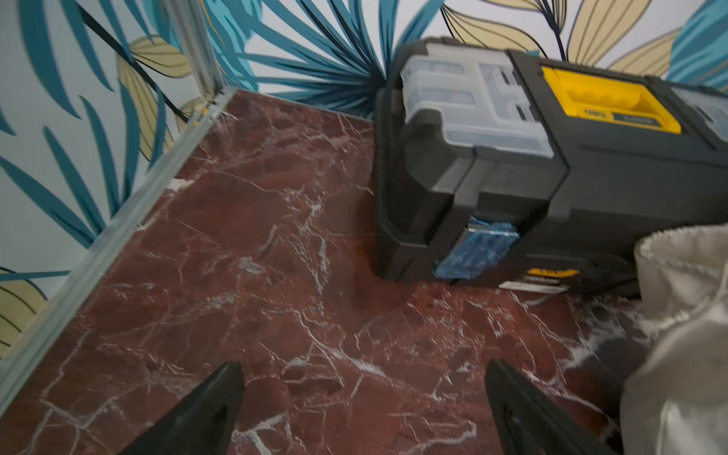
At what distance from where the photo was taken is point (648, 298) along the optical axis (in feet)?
0.713

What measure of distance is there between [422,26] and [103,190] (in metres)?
0.478

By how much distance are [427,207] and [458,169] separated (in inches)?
1.23

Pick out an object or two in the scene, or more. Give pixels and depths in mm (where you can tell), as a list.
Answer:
- sack (690,314)
- toolbox (610,177): 184 mm

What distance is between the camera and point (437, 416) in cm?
25.1

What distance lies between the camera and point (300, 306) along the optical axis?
0.925 ft

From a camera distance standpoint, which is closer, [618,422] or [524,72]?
[524,72]

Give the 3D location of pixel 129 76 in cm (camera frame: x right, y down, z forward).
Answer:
(-30.7, -18.5, 33.3)

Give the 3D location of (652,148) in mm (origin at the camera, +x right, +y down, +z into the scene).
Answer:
(236, -59, 208)

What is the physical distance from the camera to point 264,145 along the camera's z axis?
39.2 cm

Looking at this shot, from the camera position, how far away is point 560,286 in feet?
0.994

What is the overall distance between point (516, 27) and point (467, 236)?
333mm

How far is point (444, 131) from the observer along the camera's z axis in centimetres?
17.9

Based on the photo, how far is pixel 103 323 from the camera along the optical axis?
0.811ft

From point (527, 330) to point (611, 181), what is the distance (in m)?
0.194

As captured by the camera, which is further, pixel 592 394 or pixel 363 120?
pixel 363 120

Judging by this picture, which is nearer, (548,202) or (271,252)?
(548,202)

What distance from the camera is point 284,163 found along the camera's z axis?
0.380 metres
